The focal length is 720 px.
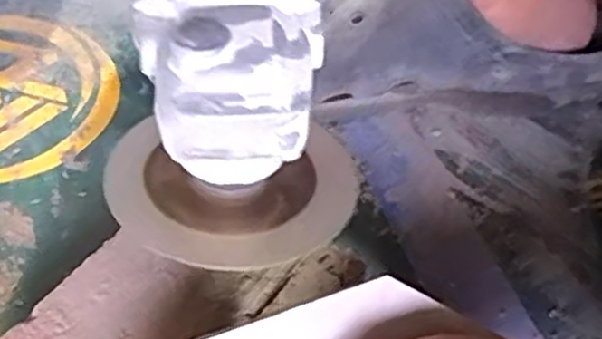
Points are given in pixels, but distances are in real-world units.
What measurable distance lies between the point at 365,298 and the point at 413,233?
141 millimetres

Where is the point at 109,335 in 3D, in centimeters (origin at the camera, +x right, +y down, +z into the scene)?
(-8.3, 7.3, 30.1)

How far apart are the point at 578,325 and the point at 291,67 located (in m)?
0.241

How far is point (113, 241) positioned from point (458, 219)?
20.6 cm

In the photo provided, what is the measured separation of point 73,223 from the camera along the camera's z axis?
390 mm

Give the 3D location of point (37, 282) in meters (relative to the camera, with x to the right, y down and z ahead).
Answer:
(-0.140, 0.060, 0.362)

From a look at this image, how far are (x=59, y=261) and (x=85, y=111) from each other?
11.8 cm

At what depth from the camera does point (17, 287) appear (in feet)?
1.172

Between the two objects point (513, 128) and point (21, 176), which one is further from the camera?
point (513, 128)

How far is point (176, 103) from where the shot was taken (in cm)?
23.9

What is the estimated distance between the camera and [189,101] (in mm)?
238

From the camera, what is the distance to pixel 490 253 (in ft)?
1.398

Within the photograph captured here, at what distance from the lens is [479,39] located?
447mm

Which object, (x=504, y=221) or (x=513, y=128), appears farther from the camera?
(x=513, y=128)

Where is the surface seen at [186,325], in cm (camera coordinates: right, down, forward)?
(-5.1, 6.9, 31.2)

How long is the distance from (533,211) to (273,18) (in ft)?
0.823

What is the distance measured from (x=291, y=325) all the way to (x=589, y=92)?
0.965 feet

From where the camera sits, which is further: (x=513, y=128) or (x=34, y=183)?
(x=513, y=128)

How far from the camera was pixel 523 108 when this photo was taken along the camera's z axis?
0.506 metres

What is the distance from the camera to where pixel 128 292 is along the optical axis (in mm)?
318

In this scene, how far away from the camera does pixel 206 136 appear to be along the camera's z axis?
241 millimetres
